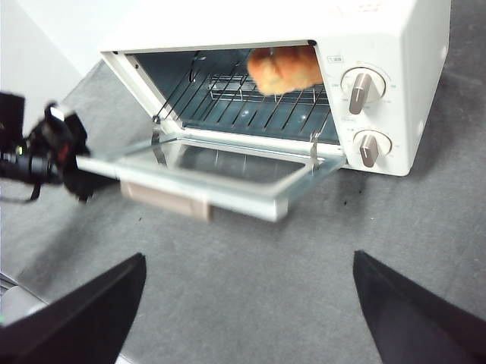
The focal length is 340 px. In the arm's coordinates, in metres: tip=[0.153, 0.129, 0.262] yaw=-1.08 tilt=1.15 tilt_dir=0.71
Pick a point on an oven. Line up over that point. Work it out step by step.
Oven: at (395, 45)
Going straight down, the gripper lands: below the image
Error right in the image ≈ 0.090 m
Error up in the image ≈ 0.177 m
Image right, in the arm's axes = (cos(yaw), sin(yaw)) = (cos(-1.08), sin(-1.08)) = (0.471, -0.882)
Image up, in the arm's axes = (-sin(yaw), cos(yaw)) = (0.882, 0.471)
Move = error right * image right + error up * image up = 0.090 * (0.471, -0.882) + 0.177 * (0.882, 0.471) = (0.199, 0.004) m
New position = tip + move = (0.153, 0.129) + (0.199, 0.004) = (0.352, 0.133) m
Distance to move = sqrt(0.199^2 + 0.004^2) = 0.199 m
Lined up before the move (within 0.02 m)? 0.199 >= 0.02, so no
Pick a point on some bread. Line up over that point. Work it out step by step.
Bread: at (285, 67)
Going straight down, the gripper lands: below the image
Error right in the image ≈ 0.002 m
Error up in the image ≈ 0.254 m
Image right, in the arm's axes = (cos(yaw), sin(yaw)) = (cos(-1.08), sin(-1.08)) = (0.471, -0.882)
Image up, in the arm's axes = (-sin(yaw), cos(yaw)) = (0.882, 0.471)
Move = error right * image right + error up * image up = 0.002 * (0.471, -0.882) + 0.254 * (0.882, 0.471) = (0.225, 0.118) m
New position = tip + move = (0.153, 0.129) + (0.225, 0.118) = (0.378, 0.247) m
Distance to move = sqrt(0.225^2 + 0.118^2) = 0.254 m
Lined up before the move (within 0.02 m)? 0.254 >= 0.02, so no
